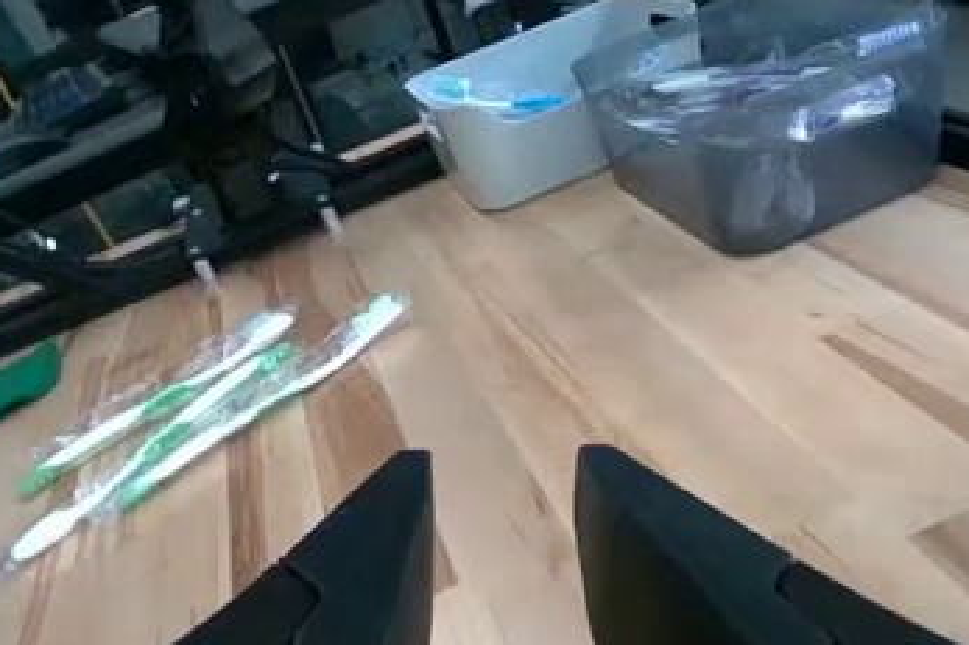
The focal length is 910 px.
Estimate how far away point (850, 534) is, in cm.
29.1
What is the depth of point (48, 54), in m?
3.46
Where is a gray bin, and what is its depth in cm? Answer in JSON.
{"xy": [758, 168], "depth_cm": 44.4}
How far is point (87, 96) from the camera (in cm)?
122.5
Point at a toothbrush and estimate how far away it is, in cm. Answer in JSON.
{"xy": [266, 325], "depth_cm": 57.5}
